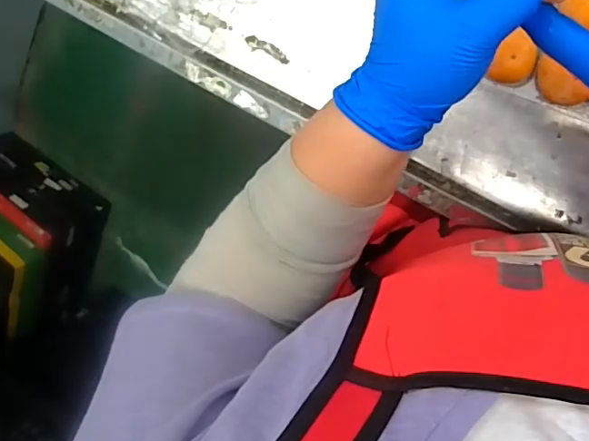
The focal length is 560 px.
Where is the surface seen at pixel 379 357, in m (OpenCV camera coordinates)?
(0.033, 0.056, 0.220)

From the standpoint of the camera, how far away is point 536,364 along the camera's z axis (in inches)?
8.02

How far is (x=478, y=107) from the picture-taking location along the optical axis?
17.87 inches

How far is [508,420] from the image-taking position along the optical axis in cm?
20.1

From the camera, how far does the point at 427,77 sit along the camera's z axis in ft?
0.823

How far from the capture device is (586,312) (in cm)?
22.2

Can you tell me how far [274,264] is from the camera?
1.084 feet

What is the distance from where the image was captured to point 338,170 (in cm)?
29.7

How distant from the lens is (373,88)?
0.881 feet

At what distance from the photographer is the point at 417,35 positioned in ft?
0.810
